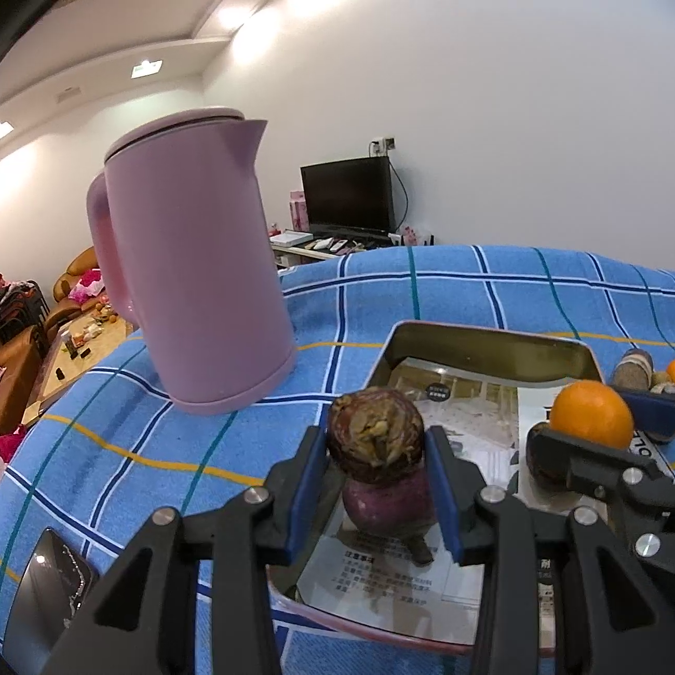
Input: The tall pink kettle is the destination. Which way should the brown scaly round fruit at [376, 427] be pushed: left or right?
A. right B. left
Output: B
Input: At a 0.07 m opening, is the brown scaly round fruit at [376, 427] too wide for the gripper fingers?
A. Yes B. No
Output: B
Input: Relative to where the tall pink kettle is in the frame, is the brown scaly round fruit at [376, 427] up or down?
A. up B. down
Output: B
